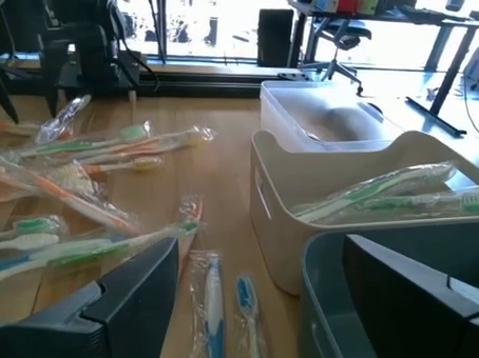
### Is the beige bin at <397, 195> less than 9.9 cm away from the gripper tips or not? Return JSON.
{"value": false}

